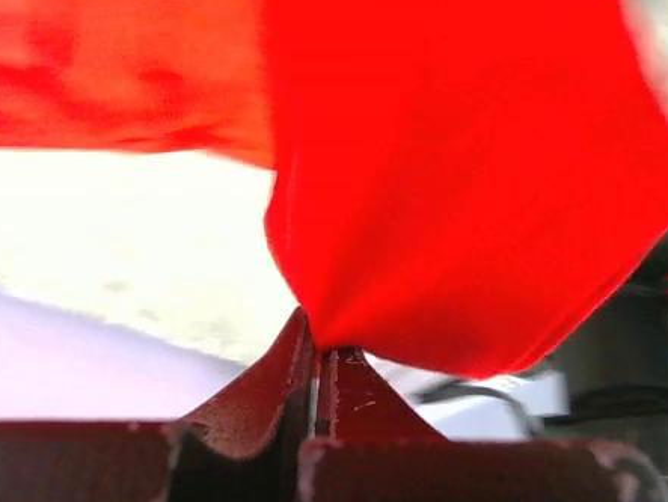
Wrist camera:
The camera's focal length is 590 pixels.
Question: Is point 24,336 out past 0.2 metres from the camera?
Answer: yep

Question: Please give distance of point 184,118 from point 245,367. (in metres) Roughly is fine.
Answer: It comes to 0.29 metres.

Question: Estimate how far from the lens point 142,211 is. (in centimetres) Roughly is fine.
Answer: The depth is 32 centimetres.

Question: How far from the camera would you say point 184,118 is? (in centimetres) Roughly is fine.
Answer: It's 25 centimetres away.

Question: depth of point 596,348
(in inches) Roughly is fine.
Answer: 11 inches, roughly.

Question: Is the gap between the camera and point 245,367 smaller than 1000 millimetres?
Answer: yep

